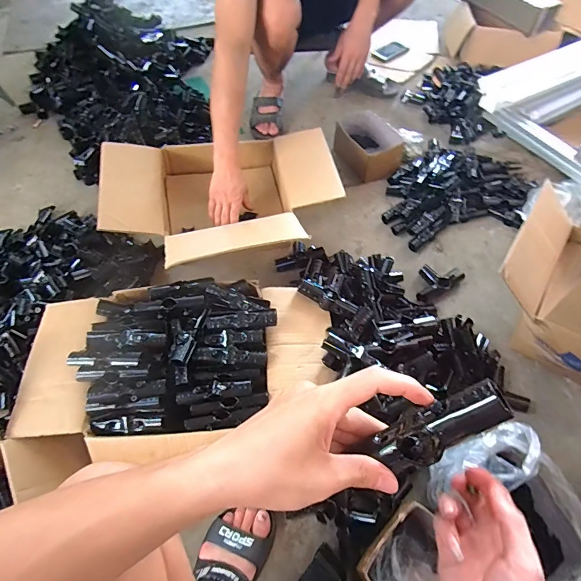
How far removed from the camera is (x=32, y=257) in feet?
3.041

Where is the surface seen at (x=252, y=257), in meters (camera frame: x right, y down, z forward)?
(-0.103, -0.087, 1.006)

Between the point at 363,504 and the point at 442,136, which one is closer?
the point at 363,504

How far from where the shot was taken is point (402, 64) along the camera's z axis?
62.78 inches

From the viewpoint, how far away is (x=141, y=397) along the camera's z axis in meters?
0.637

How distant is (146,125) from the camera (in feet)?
3.857

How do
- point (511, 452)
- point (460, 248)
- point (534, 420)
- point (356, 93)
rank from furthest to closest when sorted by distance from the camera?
point (356, 93) → point (460, 248) → point (534, 420) → point (511, 452)

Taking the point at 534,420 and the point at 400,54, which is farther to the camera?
the point at 400,54

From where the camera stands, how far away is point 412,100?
139.8cm

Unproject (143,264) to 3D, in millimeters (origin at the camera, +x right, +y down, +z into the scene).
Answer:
(-357, -62, 913)

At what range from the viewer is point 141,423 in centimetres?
63.9

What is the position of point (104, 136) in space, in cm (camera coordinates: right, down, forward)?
(-55.3, -45.9, 112.0)

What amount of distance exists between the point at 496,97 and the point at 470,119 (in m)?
0.180

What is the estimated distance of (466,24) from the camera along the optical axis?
1.495 metres

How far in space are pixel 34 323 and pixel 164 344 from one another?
0.319 m

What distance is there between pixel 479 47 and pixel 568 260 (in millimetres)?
1066

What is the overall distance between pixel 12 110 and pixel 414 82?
1.458 metres

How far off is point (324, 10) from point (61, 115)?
937 mm

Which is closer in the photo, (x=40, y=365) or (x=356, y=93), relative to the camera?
(x=40, y=365)

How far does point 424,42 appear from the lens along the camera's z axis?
1663 mm

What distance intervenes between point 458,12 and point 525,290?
4.519 feet

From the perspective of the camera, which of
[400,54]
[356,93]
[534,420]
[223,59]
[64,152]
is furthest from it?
[400,54]

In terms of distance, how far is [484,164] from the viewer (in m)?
1.157
